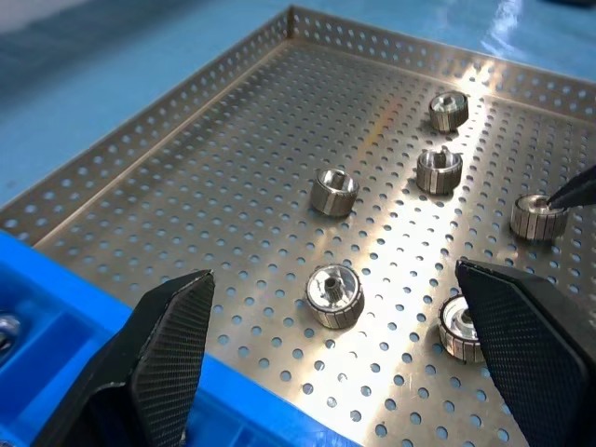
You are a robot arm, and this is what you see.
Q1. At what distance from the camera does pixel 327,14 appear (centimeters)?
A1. 47.5

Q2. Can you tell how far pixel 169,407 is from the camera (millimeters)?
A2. 72

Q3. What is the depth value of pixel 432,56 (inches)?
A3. 17.8

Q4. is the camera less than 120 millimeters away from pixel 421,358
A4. No.

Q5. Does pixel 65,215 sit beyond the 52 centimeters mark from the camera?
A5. No.

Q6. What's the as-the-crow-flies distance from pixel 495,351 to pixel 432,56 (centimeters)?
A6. 45.6

